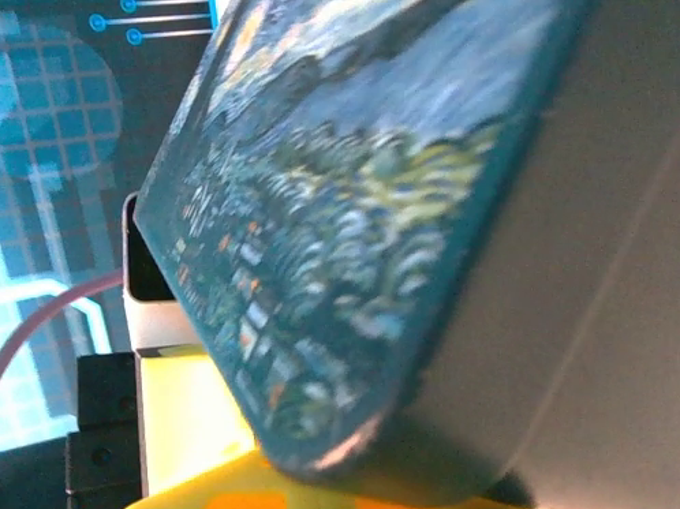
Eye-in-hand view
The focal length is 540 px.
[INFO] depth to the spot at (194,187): 11.7 centimetres
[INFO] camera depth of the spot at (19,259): 64.6 centimetres
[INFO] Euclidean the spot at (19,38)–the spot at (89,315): 34.7 centimetres
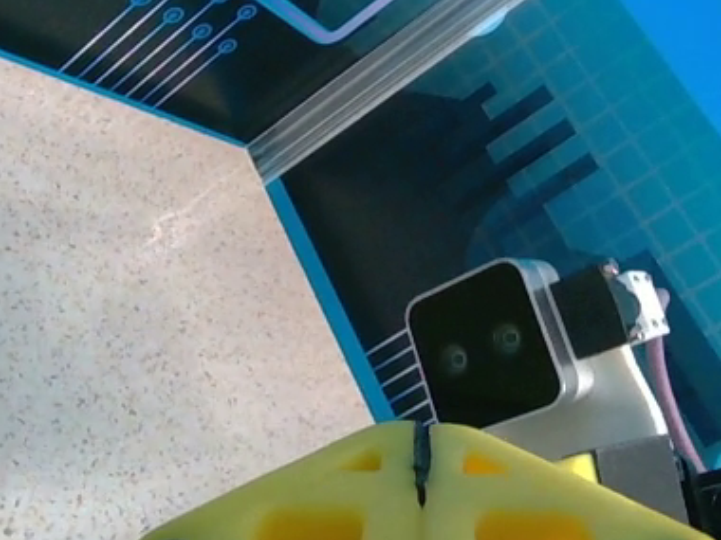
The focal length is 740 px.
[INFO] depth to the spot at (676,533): 6.4 centimetres
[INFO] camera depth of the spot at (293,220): 82.8 centimetres
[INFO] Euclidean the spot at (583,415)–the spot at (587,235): 53.0 centimetres
